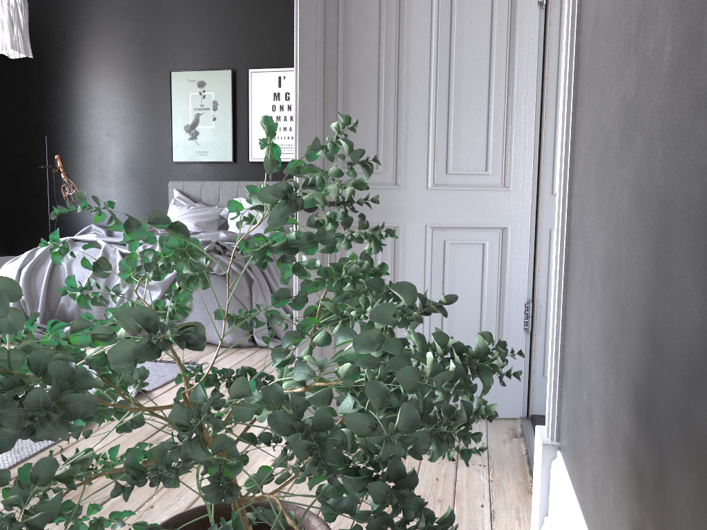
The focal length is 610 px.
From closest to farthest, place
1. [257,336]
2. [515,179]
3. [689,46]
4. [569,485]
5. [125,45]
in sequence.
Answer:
1. [689,46]
2. [569,485]
3. [515,179]
4. [257,336]
5. [125,45]

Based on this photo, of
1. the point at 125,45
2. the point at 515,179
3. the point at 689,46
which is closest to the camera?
the point at 689,46

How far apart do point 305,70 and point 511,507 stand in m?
1.91

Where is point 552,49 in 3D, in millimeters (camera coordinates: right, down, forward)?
(882, -1009, 2710)

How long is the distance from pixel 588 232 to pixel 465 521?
1.05 m

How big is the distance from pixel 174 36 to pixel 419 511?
7.61 m

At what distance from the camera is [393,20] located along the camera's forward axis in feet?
8.71

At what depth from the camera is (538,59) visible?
273 cm

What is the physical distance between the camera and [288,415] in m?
0.63

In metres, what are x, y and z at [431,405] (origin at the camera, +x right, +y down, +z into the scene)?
(0.09, 0.14, 0.66)

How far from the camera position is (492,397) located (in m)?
2.85

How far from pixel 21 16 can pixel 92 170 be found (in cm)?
424

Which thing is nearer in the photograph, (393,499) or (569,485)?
(393,499)

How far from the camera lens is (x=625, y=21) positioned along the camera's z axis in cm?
106

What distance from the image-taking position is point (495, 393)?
2844 mm

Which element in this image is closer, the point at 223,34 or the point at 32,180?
the point at 223,34

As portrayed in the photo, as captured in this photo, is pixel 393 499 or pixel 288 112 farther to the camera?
pixel 288 112

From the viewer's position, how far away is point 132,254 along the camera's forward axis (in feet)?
3.75

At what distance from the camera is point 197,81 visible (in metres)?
7.21

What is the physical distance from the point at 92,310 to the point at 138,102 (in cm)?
376

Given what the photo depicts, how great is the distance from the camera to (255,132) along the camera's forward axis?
7.13 meters

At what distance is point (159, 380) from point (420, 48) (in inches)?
87.2

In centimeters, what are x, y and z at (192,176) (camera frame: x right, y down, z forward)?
(-194, -122, 739)
